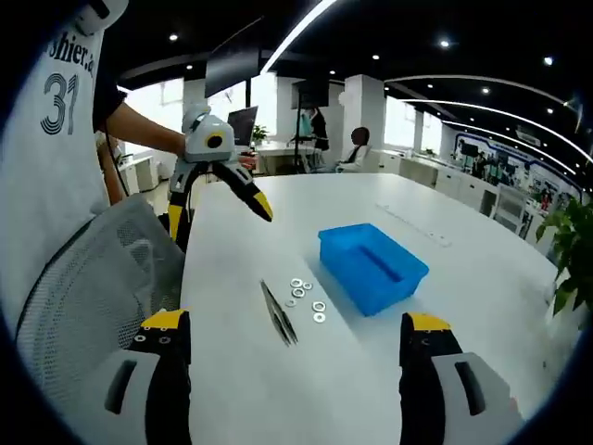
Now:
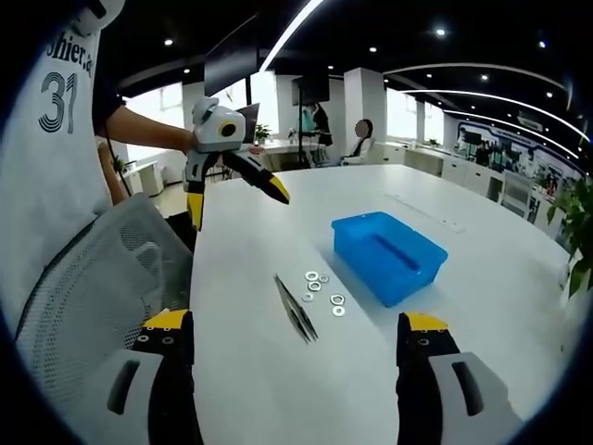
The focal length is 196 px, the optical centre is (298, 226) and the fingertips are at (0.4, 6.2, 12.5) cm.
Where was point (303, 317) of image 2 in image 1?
[285, 322]
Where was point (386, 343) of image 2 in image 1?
[364, 350]
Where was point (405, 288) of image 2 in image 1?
[385, 299]
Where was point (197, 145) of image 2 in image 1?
[185, 154]
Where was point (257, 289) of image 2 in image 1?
[244, 294]
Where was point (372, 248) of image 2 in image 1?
[357, 259]
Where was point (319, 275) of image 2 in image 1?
[303, 282]
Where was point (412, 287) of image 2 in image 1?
[392, 299]
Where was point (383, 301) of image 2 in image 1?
[362, 311]
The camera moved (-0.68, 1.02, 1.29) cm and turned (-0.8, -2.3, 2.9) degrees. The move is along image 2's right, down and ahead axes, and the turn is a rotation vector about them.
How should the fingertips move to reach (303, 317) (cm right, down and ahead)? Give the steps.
In image 1: (285, 322)
Lens distortion: small
Without the rotation = (285, 322) rotated by (0.8, 2.3, -2.9) degrees = (298, 319)
Shift in x = 298 − 303 = -5 px, too small to triangulate
Estimated depth ≈ 22.1 cm
Right of the camera ≈ 0.6 cm
Down from the camera ≈ 11.1 cm
Offset = (right, down, depth) − fingertips = (0.6, 11.1, 22.1) − (0.4, 6.2, 12.5) = (0.2, 4.9, 9.6) cm
Would the fingertips close on that exact spot? no
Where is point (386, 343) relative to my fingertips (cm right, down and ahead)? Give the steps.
In image 1: (364, 350)
Lens distortion: too large to triangulate
Estimated depth ≈ 17.6 cm
Right of the camera ≈ 9.9 cm
Down from the camera ≈ 13.2 cm
Offset = (right, down, depth) − fingertips = (9.9, 13.2, 17.6) − (0.4, 6.2, 12.5) = (9.5, 7.0, 5.1) cm
Would the fingertips close on that exact spot? no
